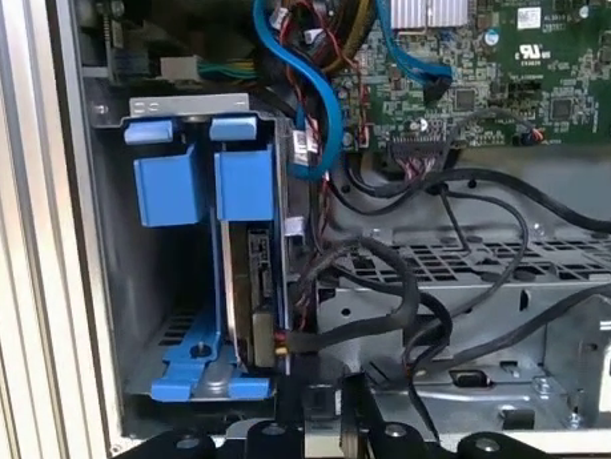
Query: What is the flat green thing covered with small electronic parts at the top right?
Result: It is a computer's circuit board.
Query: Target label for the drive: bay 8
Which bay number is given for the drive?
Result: Bay 8
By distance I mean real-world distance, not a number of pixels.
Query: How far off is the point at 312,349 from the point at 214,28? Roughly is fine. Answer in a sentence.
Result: It's about 20 centimeters.
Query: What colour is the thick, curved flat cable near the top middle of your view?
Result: Blue
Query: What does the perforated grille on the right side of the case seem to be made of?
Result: Metal
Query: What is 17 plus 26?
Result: 43
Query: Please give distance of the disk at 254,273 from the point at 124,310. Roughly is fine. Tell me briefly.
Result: Estimated: 6 centimeters.
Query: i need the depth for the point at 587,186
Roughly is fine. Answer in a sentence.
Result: I'd say 35 centimeters.
